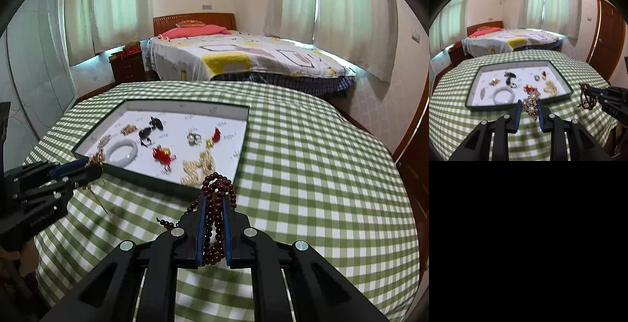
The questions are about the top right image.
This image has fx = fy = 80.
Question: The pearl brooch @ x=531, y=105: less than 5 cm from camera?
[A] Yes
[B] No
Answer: [B]

